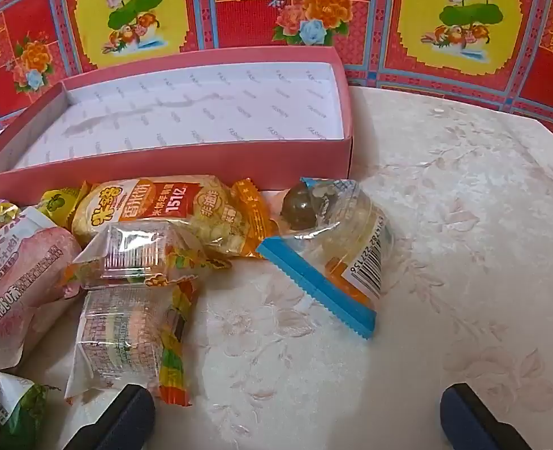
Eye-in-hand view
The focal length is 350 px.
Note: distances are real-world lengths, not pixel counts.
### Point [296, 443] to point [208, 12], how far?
32.0 centimetres

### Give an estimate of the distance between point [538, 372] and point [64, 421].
19.0 centimetres

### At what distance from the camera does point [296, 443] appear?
9.4 centimetres

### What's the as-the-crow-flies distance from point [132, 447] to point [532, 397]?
14.5 centimetres

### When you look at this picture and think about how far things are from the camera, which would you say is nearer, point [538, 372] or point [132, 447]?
point [132, 447]

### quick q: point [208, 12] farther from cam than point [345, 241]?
yes

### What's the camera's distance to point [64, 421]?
9.9 centimetres

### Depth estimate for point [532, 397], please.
9.5 centimetres

